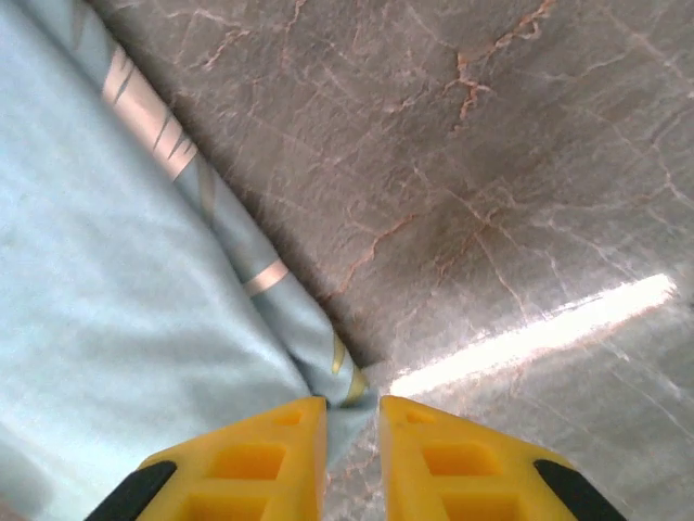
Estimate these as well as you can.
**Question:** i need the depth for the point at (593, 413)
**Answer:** 11.5 cm

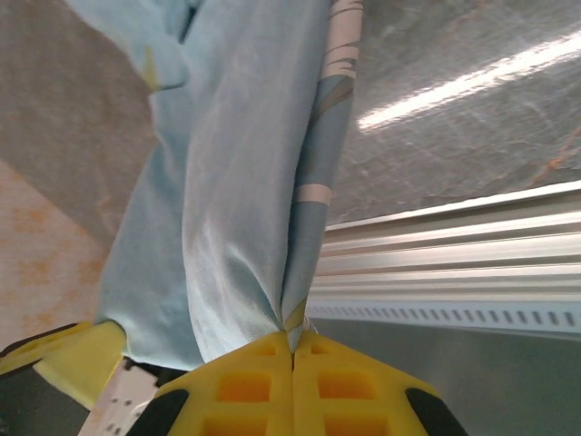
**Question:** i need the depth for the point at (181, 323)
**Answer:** 19.4 cm

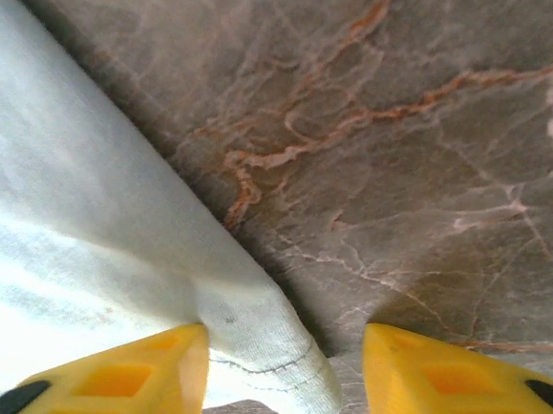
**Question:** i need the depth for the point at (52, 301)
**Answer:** 9.1 cm

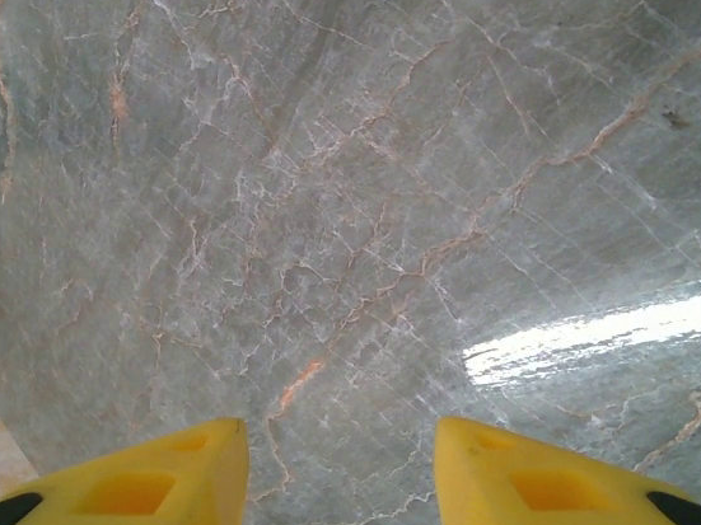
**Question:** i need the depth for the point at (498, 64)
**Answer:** 15.1 cm

